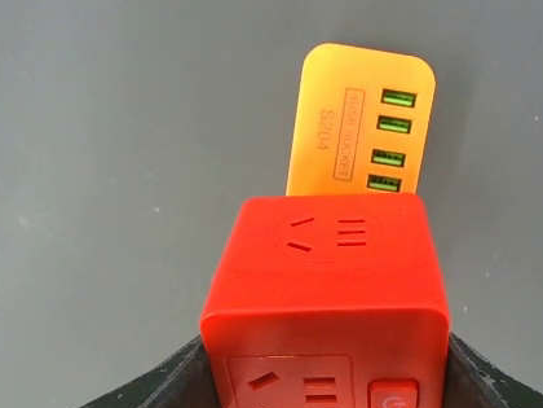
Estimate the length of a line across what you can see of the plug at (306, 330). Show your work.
Physical size: about 5.7 cm
Edges: (202, 333), (447, 326)
Size in the image = sqrt((447 - 202)^2 + (333 - 326)^2) = 245 px
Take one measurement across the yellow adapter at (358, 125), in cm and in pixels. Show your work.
Physical size: about 4.8 cm
Edges: (297, 117), (425, 134)
Size in the image = sqrt((425 - 297)^2 + (134 - 117)^2) = 129 px
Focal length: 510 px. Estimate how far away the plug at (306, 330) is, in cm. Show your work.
Distance from the camera = focal length * physical size / size in the image = 510 * 5.7 / 245 = 11.9 cm
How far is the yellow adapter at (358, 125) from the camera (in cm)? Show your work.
Distance from the camera = focal length * physical size / size in the image = 510 * 4.8 / 129 = 19.0 cm
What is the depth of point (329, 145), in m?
0.188
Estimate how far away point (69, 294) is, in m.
0.236
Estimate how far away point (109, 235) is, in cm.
22.9
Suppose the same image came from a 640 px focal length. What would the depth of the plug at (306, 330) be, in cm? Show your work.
Distance from the camera = focal length * physical size / size in the image = 640 * 5.7 / 245 = 14.9 cm
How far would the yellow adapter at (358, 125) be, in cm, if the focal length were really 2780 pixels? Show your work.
Distance from the camera = focal length * physical size / size in the image = 2780 * 4.8 / 129 = 103.4 cm
